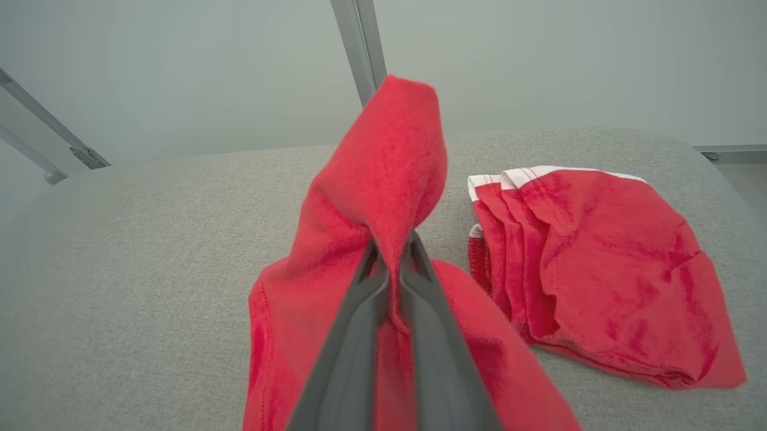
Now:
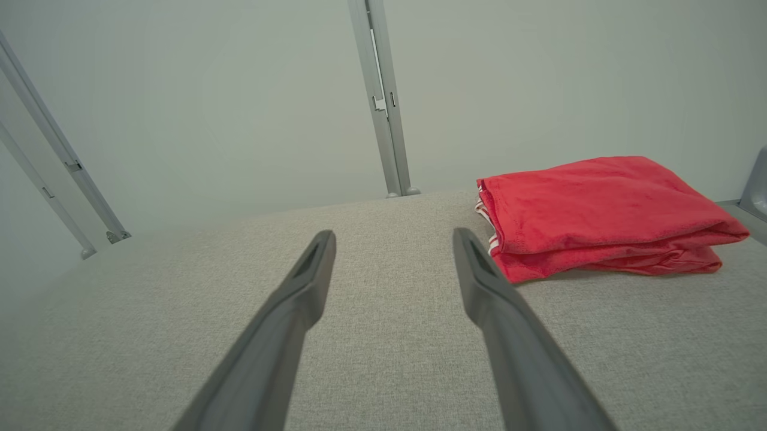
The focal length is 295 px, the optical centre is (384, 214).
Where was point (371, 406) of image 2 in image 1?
out of view
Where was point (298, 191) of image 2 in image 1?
[254, 104]
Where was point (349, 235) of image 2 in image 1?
[265, 228]
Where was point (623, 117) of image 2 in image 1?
[696, 19]
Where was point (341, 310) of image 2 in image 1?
[226, 369]
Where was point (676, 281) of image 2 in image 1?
[662, 398]
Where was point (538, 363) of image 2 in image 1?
on the gripper
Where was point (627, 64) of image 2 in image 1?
out of view
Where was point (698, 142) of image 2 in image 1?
out of view
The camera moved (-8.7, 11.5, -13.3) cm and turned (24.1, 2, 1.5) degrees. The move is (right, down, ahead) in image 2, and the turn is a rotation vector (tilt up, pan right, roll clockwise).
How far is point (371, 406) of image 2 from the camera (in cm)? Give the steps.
Match in image 1: out of view, so can't triangulate
Depth by eye ≈ 21.2 cm
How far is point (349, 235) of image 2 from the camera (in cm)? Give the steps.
Match in image 1: (265, 228)
Lens distortion: small
Corrected for the turn = (265, 228) rotated by (-24.1, -2, -1.5) degrees = (239, 368)
Parallax in y = 368 - 235 = 133 px
Pixels from centre = 368 - 214 = 154 px
Depth = (focal length × move down - pixels from centre × move ahead) / parallax = (295 × 11.5 - 154 × (-13.3)) / 133 = (3392.5 - (-2048.2)) / 133 = 5440.7 / 133 = 40.9 cm
